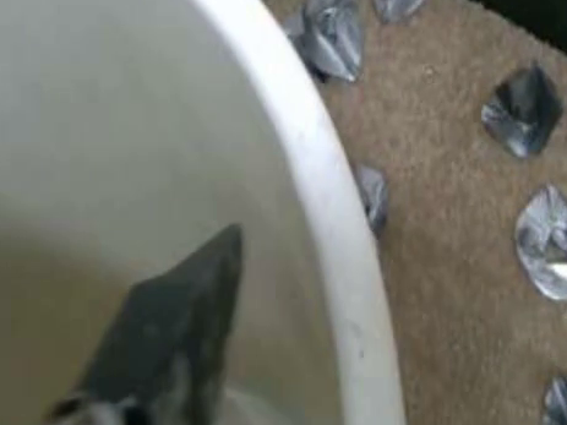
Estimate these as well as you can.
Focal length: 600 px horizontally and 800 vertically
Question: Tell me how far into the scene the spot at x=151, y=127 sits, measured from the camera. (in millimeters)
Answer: 177 millimeters

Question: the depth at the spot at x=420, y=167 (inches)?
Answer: 16.3 inches

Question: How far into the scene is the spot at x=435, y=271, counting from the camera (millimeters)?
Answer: 386 millimeters

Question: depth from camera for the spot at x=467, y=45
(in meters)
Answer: 0.438 meters

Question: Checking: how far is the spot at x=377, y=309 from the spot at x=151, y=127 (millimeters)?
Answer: 94 millimeters

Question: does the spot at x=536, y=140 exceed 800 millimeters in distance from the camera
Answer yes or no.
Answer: no

